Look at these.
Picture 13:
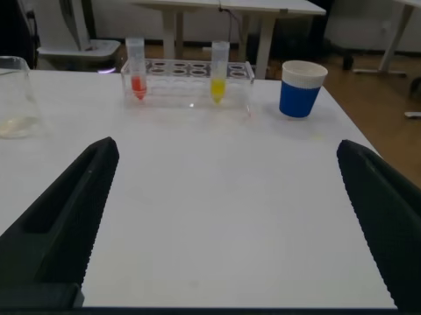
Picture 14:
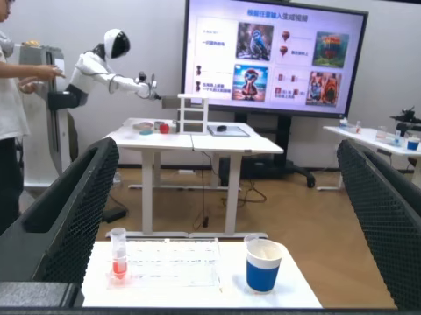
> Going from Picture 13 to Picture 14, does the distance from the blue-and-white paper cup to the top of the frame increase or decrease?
increase
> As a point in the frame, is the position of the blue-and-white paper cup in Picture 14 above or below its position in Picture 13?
below
